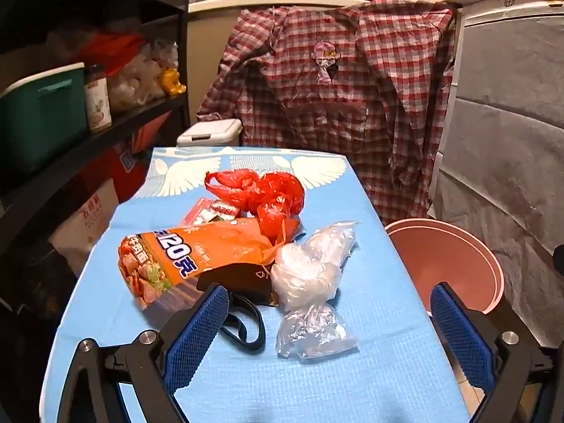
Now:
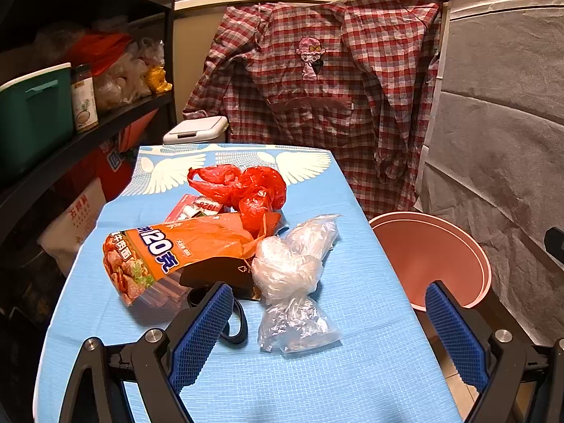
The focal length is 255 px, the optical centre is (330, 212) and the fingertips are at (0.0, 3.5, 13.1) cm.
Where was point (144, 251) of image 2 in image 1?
[162, 255]
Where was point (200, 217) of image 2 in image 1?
[218, 221]
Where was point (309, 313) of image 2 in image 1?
[327, 319]
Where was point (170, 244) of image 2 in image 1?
[188, 249]
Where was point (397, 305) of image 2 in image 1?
[413, 312]
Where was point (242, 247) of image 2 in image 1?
[261, 253]
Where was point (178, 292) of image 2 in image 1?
[195, 296]
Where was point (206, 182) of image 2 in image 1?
[223, 186]
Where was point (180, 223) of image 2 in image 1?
[197, 227]
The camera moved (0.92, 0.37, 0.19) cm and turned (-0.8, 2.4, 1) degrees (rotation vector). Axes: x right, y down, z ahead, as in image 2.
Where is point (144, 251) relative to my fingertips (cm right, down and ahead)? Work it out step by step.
Match in image 1: (162, 255)
Lens distortion: too large to triangulate
Depth ~ 19.1 cm
Right of the camera ~ -17.5 cm
Down from the camera ~ 3.6 cm
From the fingertips = (right, down, depth) - fingertips = (-17.5, 3.6, 19.1) - (0.0, 3.5, 13.1) = (-17.5, 0.1, 6.0) cm
Between the fingers? no
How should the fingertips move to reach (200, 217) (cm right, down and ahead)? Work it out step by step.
Match in image 1: (218, 221)
Lens distortion: too large to triangulate
Depth ~ 28.2 cm
Right of the camera ~ -15.8 cm
Down from the camera ~ 0.6 cm
From the fingertips = (right, down, depth) - fingertips = (-15.8, 0.6, 28.2) - (0.0, 3.5, 13.1) = (-15.8, -2.9, 15.1) cm
Between the fingers? no
